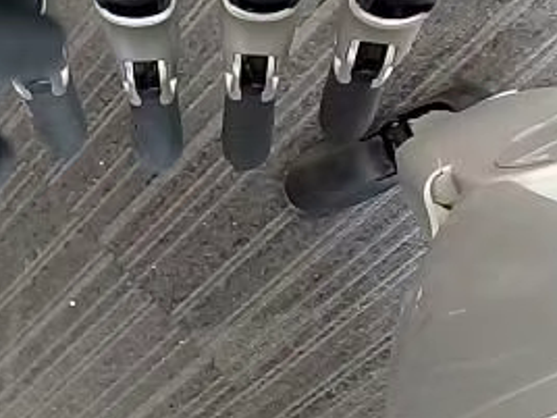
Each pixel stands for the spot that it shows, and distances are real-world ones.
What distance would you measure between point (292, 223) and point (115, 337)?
0.739 ft

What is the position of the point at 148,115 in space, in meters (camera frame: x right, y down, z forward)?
(-0.036, -0.025, 0.179)

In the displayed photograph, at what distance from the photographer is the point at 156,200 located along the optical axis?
25.12 inches

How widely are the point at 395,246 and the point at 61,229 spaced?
33.2 centimetres

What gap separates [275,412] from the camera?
676 millimetres

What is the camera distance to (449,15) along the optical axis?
0.582m

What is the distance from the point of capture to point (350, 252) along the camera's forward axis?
24.92 inches

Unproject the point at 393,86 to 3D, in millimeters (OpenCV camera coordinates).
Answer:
(98, -106, 600)

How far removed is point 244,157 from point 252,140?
2.3cm

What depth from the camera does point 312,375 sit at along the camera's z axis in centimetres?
66.3

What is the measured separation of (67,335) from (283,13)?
23.33 inches

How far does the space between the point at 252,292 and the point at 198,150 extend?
0.491ft

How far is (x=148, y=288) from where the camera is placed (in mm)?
658

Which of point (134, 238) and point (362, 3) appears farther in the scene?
point (134, 238)

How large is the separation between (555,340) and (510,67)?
1.536ft

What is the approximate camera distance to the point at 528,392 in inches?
5.61

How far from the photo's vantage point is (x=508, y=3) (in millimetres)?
578

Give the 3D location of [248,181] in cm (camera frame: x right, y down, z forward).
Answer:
(-3.0, -2.5, 62.9)

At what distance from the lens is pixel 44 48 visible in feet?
0.224
